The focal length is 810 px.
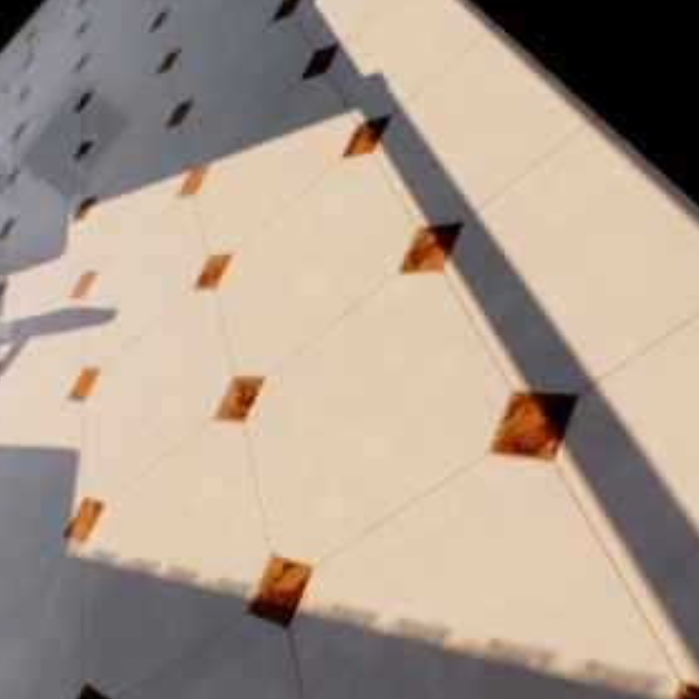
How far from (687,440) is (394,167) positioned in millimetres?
1471

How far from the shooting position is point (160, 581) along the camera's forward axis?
2306 millimetres

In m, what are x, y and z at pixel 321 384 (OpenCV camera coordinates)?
(-0.09, 0.11, 2.36)

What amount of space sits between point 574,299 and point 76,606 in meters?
1.77

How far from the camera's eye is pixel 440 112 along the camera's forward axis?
2763mm

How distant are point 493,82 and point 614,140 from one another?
24.0 inches

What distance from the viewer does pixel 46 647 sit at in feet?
8.10

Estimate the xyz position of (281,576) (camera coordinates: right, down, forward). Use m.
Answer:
(-0.18, 0.59, 2.03)

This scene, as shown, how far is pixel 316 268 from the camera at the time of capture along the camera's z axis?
2.71 meters

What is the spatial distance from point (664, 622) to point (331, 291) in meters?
1.47

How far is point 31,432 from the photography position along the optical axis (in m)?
3.38

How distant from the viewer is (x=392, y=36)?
3.26m

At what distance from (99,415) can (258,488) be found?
1097 mm

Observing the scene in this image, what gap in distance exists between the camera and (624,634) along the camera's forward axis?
1448 millimetres

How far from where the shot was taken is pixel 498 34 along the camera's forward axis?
9.20 ft

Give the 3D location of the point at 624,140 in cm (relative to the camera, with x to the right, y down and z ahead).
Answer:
(68, -51, 217)

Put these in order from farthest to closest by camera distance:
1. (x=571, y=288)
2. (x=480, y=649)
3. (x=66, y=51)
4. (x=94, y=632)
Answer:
(x=66, y=51) > (x=94, y=632) > (x=571, y=288) > (x=480, y=649)

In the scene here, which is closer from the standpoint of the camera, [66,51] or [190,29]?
[190,29]

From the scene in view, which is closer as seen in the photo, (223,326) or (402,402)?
(402,402)

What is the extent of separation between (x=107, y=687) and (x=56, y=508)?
0.90 m

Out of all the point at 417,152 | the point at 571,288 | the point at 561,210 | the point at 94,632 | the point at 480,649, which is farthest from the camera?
the point at 417,152

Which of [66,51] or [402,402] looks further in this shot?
[66,51]

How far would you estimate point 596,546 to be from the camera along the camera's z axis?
1577mm
